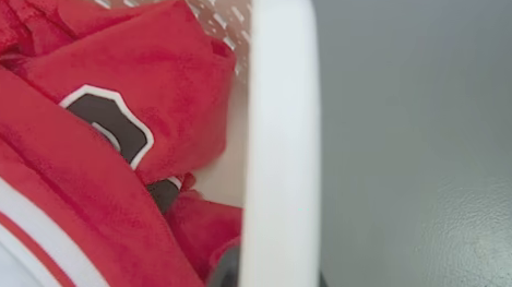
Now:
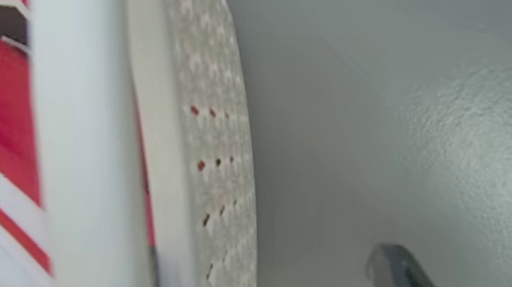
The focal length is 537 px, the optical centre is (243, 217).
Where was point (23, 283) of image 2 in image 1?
out of view
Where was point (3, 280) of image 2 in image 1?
out of view
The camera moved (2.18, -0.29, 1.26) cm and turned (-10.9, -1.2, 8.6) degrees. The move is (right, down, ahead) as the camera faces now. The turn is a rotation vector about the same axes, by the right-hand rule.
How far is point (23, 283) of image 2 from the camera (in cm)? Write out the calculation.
In image 1: out of view, so can't triangulate
Estimated depth: about 16.9 cm
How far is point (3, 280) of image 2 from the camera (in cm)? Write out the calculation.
In image 1: out of view, so can't triangulate
Estimated depth: about 17.1 cm
